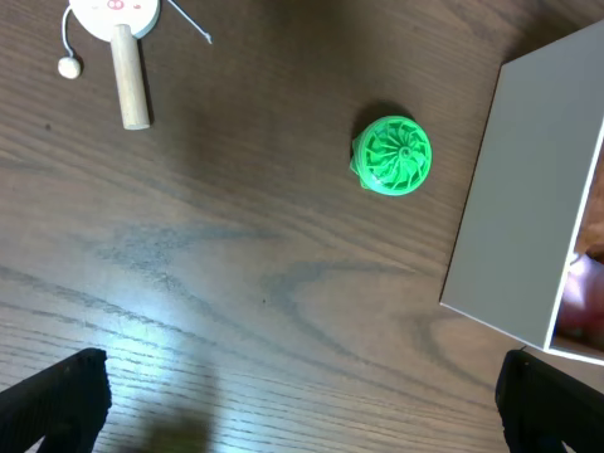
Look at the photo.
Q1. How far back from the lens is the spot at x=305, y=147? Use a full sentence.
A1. The camera depth at the spot at x=305, y=147 is 0.278 m.

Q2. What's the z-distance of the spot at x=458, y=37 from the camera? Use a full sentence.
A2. Relative to the camera, the spot at x=458, y=37 sits at a depth of 0.298 m.

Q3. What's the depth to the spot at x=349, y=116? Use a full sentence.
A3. The camera depth at the spot at x=349, y=116 is 0.283 m.

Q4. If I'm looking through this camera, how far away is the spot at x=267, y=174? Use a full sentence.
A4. The distance between the lens and the spot at x=267, y=174 is 0.273 m.

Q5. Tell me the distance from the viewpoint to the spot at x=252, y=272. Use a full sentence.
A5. The camera sees the spot at x=252, y=272 at a depth of 0.275 m.

